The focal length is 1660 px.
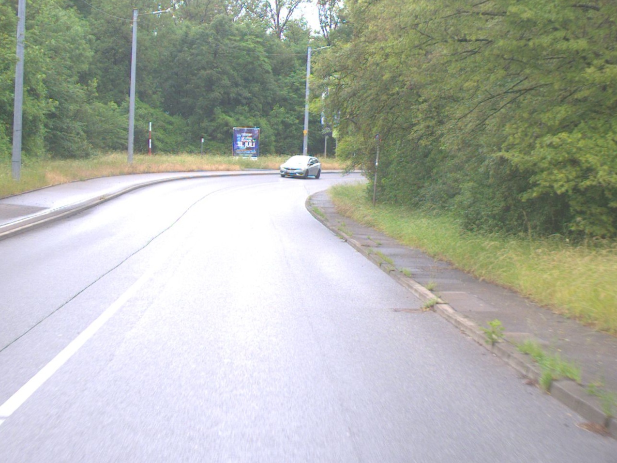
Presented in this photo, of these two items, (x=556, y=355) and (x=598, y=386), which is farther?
(x=556, y=355)

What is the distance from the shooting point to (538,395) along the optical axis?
42.0 ft

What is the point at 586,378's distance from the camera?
12.6 metres

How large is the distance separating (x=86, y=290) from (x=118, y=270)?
457cm

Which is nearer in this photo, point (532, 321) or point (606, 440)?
point (606, 440)

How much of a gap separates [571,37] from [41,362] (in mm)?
13402

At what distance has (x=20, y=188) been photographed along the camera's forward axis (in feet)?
179

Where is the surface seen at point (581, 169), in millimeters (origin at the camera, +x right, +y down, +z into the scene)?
(3961, -891, 24157)

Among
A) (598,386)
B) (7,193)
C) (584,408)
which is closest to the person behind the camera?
(584,408)

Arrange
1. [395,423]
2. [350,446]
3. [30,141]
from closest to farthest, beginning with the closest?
[350,446], [395,423], [30,141]

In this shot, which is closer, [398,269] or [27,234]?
[398,269]

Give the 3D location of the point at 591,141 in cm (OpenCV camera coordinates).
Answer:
(410, -129, 2409)

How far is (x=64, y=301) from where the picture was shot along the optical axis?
66.2ft

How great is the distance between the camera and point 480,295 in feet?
73.0

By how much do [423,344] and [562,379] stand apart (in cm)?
402

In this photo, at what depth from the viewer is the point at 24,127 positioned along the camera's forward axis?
7343 centimetres

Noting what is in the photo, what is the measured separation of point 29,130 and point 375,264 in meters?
32.6

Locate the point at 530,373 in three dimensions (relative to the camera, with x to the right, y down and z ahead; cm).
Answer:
(189, 119, 1416)

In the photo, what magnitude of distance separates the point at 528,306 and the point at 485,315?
161 centimetres

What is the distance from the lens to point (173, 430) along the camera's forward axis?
10597mm

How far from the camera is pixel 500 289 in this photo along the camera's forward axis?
77.2ft

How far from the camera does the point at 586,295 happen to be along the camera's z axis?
19135 mm

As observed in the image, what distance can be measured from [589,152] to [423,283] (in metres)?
3.07
